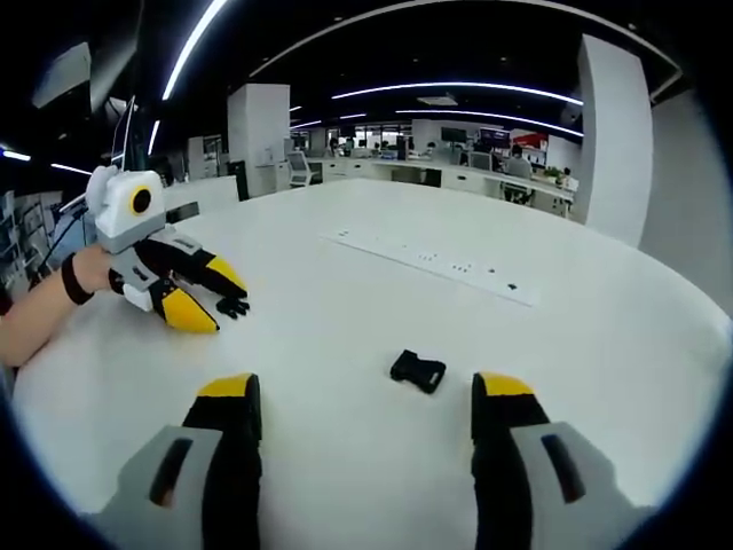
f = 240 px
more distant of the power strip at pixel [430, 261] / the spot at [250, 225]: the spot at [250, 225]
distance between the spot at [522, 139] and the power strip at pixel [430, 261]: 5830 mm
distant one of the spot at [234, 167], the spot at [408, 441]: the spot at [234, 167]
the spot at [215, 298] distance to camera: 205 mm
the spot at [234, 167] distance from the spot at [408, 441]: 5113 mm
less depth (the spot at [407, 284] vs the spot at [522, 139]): the spot at [407, 284]
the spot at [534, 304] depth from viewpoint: 189 mm
